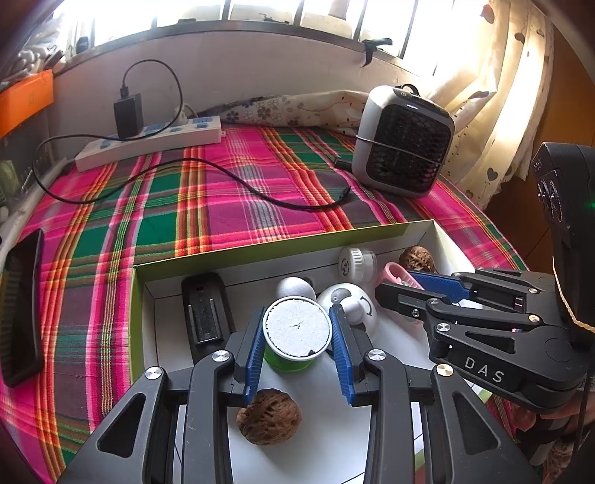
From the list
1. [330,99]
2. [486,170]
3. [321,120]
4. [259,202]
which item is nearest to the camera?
[259,202]

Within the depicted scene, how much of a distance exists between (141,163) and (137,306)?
251 millimetres

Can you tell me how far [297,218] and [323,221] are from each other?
2.4 cm

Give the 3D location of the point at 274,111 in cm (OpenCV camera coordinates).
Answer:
(-4.1, -25.5, 35.5)

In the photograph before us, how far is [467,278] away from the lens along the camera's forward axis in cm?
12.9

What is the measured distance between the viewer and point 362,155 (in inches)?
9.50

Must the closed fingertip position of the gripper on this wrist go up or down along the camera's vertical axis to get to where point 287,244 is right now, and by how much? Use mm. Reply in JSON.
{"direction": "up", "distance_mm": 40}

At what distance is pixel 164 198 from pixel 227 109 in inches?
10.41

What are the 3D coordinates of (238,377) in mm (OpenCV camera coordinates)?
(-21, 44, 71)

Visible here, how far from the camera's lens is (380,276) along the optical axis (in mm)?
157

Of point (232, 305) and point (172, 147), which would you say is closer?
point (232, 305)

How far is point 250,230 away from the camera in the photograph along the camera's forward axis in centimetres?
18.6

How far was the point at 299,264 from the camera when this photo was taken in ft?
0.504

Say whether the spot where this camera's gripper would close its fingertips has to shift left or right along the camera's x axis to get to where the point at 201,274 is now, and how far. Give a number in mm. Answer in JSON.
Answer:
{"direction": "left", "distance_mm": 56}

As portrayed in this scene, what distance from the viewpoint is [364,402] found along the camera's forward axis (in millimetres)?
65

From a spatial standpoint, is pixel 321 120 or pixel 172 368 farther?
pixel 321 120

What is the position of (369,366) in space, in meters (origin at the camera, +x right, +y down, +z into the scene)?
(0.026, 0.041, 0.073)

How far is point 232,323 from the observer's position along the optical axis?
121 mm

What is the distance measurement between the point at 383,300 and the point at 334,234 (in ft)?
0.185

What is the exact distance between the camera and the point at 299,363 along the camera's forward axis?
10.6 cm

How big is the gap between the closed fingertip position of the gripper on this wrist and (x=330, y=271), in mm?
48

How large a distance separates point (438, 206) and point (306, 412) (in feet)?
1.039

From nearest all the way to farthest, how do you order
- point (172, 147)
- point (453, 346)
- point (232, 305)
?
point (453, 346) < point (232, 305) < point (172, 147)

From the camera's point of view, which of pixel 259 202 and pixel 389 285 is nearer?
pixel 389 285

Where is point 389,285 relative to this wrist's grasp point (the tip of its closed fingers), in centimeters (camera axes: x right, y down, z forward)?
(6.1, -1.3, 1.1)

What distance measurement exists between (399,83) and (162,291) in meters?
0.630

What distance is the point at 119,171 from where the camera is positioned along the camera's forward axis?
0.747 ft
